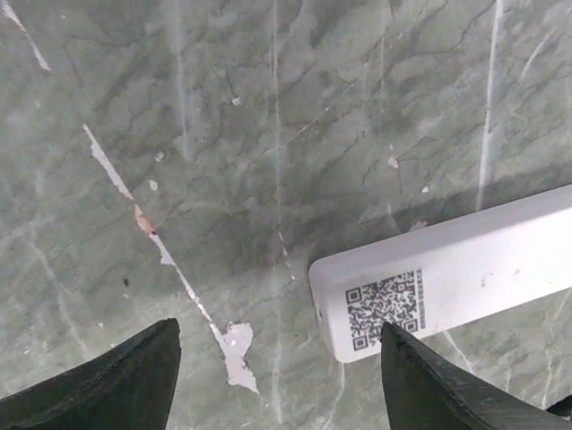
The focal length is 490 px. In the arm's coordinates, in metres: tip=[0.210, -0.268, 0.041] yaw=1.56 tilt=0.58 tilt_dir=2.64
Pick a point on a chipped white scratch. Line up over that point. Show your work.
Chipped white scratch: pixel (170, 260)
Spot straight below the gripper: (256, 291)
Error right in the picture ≈ -0.029 m
Error up in the picture ≈ 0.015 m
Picture right, in the arm's axes = (cos(yaw), sin(yaw)) = (cos(1.56), sin(1.56)) = (0.011, 1.000)
Picture up, in the arm's axes = (-sin(yaw), cos(yaw)) = (-1.000, 0.011)
Move = error right · picture right + error up · picture up = -0.029 · (0.011, 1.000) + 0.015 · (-1.000, 0.011) = (-0.015, -0.029) m
New position = tip + move = (0.210, -0.268) + (-0.015, -0.029) = (0.195, -0.297) m
Length of the move = √((-0.015)² + (-0.029)²) = 0.033 m
Lined up to begin with (within 0.02 m)? 0.033 ≥ 0.02, so no
